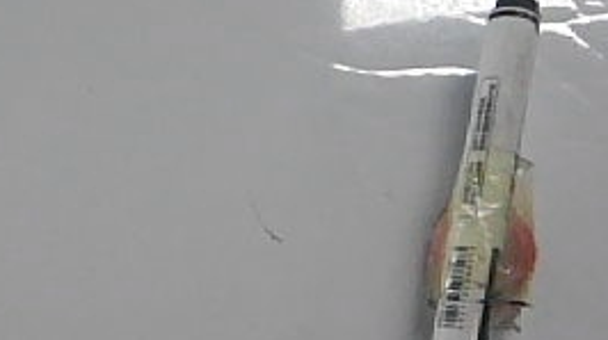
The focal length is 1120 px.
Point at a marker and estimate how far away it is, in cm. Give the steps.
Pixel: (478, 204)
Edges: (448, 220), (505, 229)
Size in pixels = √((505 − 448)² + (229 − 220)²) = 58 px
Physical size ≈ 1.6 cm
Depth = focal length × physical size ÷ size in pixels = 1120 × 1.6 ÷ 58 = 30.9 cm
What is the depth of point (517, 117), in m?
0.332
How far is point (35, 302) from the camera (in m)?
0.345
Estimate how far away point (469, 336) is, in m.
0.309
